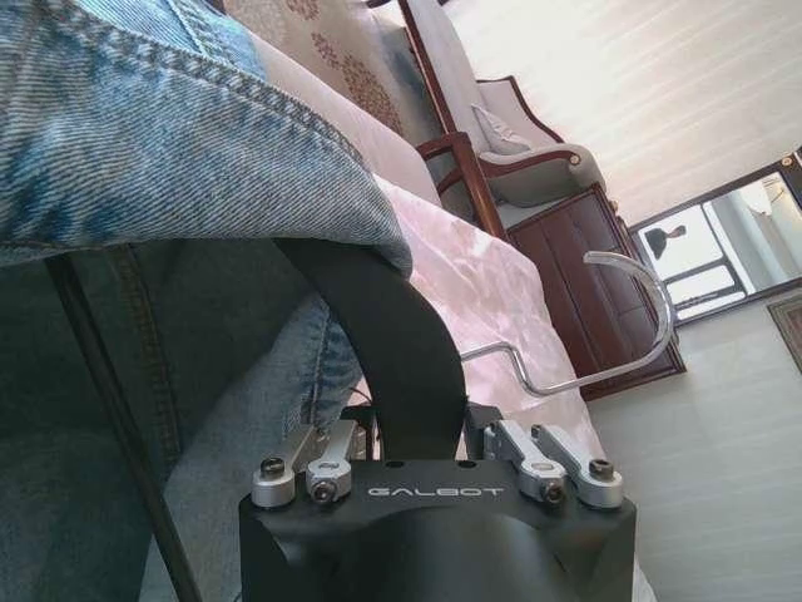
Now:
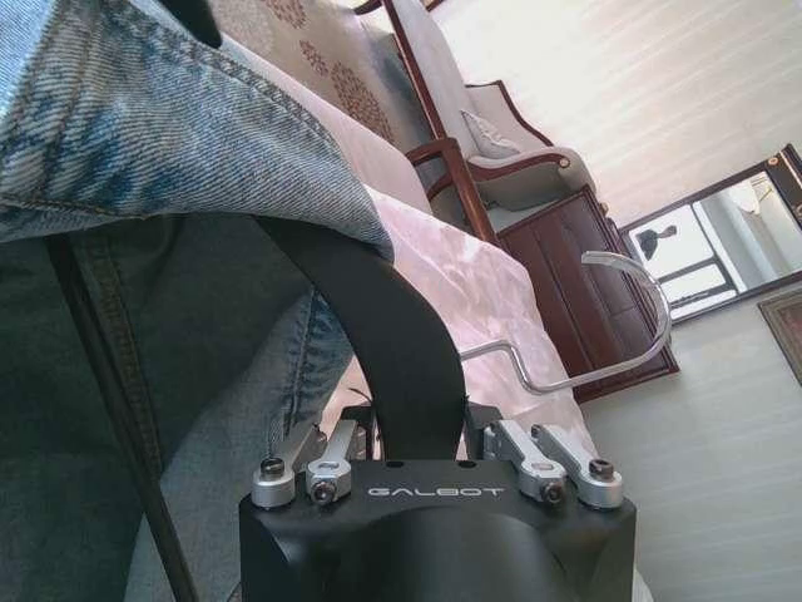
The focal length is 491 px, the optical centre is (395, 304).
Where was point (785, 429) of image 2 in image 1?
[791, 432]
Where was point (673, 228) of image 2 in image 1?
[682, 229]
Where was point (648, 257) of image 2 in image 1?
[657, 257]
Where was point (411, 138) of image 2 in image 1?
[422, 132]
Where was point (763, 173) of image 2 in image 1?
[776, 174]
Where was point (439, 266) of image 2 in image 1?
[449, 259]
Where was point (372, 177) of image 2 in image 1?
[383, 170]
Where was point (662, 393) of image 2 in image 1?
[669, 392]
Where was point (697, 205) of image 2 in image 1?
[707, 205]
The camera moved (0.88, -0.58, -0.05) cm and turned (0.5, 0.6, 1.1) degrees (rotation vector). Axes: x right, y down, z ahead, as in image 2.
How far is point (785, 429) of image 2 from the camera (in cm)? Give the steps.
Match in image 1: (791, 432)
Lens distortion: small
Without the rotation = (791, 432) rotated by (-0.5, -0.6, -1.1) degrees = (786, 428)
Parallax in x = 786 - 785 = 1 px, too small to triangulate
Estimated depth ≈ 272.2 cm
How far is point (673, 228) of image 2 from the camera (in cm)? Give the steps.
Match in image 1: (682, 229)
Lens distortion: small
Without the rotation = (682, 229) rotated by (-0.5, -0.6, -1.1) degrees = (673, 228)
Parallax in x = 673 - 673 = 0 px, too small to triangulate
Estimated depth ≈ 301.3 cm
